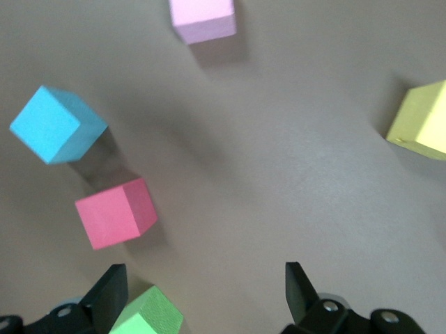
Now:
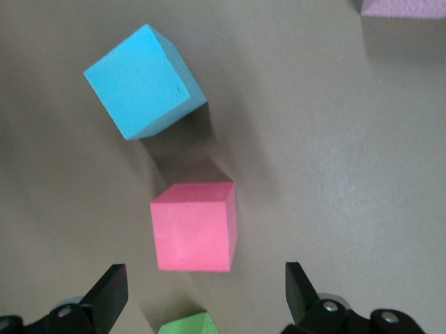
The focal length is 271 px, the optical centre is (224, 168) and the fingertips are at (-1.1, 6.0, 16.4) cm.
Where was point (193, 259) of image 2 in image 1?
[114, 234]
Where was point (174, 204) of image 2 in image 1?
[91, 199]
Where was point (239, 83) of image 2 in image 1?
[126, 108]
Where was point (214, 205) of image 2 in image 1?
[115, 191]
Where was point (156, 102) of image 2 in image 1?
[59, 134]
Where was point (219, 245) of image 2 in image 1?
[127, 219]
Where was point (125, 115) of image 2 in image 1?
[42, 147]
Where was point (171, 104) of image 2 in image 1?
[69, 133]
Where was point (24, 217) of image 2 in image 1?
out of view
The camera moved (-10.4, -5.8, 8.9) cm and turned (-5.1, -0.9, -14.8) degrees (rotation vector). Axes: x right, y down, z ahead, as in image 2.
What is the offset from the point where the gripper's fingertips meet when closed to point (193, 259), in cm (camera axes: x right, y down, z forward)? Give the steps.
Same point in image 1: (114, 234)
Lens distortion: small
With the camera's turn undone = (114, 234) rotated by (5.1, 0.9, 14.8) degrees = (110, 180)
Shift in x = 110 - 193 = -83 px
Pixels from centre = 110 - 224 = -114 px
Depth = (focal length × move right - pixels from centre × move ahead) / shift = (271 × (-10.4) - (-114) × 8.9) / (-83) = (-2818.4 - (-1014.6)) / (-83) = -1803.8 / (-83) = 21.7 cm
Right of the camera = (x - centre x) × depth / focal length = (193 - 224) × 21.7 / 271 = -2.5 cm
Down from the camera = (y - centre y) × depth / focal length = (259 - 168) × 21.7 / 271 = 7.3 cm
From the fingertips = (right, down, depth) - fingertips = (-2.5, 7.3, 21.7) - (-1.1, 6.0, 16.4) = (-1.4, 1.3, 5.3) cm
Is that point where the fingertips would close? no
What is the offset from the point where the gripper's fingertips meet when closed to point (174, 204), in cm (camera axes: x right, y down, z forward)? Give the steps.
Same point in image 1: (91, 199)
Lens distortion: small
With the camera's turn undone = (91, 199) rotated by (5.1, 0.9, 14.8) degrees = (96, 141)
Shift in x = 96 - 174 = -78 px
Pixels from centre = 96 - 224 = -128 px
Depth = (focal length × move right - pixels from centre × move ahead) / shift = (271 × (-10.4) - (-128) × 8.9) / (-78) = (-2818.4 - (-1139.2)) / (-78) = -1679.2 / (-78) = 21.5 cm
Right of the camera = (x - centre x) × depth / focal length = (174 - 224) × 21.5 / 271 = -4.0 cm
Down from the camera = (y - centre y) × depth / focal length = (204 - 168) × 21.5 / 271 = 2.9 cm
From the fingertips = (right, down, depth) - fingertips = (-4.0, 2.9, 21.5) - (-1.1, 6.0, 16.4) = (-2.9, -3.1, 5.1) cm
Is that point where the fingertips would close? no
